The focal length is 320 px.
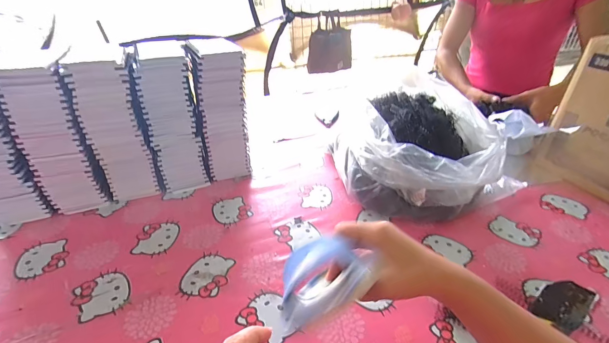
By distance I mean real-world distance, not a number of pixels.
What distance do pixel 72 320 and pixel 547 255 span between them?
758 millimetres

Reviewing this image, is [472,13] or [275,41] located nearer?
[472,13]

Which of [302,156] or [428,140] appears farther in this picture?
[302,156]

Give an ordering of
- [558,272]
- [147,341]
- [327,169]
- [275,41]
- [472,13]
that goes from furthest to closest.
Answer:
[275,41] → [472,13] → [327,169] → [558,272] → [147,341]

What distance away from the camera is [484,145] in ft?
2.00

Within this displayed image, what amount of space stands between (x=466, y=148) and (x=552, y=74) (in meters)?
0.81

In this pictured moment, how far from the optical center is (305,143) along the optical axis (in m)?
0.90

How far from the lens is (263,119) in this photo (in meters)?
1.06

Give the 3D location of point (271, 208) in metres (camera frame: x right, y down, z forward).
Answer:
(-0.068, 0.077, 0.653)

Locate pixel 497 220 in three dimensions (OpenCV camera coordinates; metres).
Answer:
(0.381, 0.097, 0.623)

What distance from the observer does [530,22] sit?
1046 millimetres

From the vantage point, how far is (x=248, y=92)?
180.3 cm

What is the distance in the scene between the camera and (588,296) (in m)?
0.48

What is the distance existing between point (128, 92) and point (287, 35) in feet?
4.49

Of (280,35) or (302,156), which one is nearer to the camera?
(302,156)

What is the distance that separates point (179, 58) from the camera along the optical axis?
0.58 metres

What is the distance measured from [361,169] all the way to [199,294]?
0.36 m

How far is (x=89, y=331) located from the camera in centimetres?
43.1

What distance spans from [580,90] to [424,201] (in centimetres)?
45.4

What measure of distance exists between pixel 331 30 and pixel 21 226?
1.62 m

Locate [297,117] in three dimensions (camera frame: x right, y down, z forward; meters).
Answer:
(-0.024, -0.184, 1.077)

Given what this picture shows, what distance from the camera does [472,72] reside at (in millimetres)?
1215

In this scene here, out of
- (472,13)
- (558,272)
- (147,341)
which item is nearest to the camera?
(147,341)
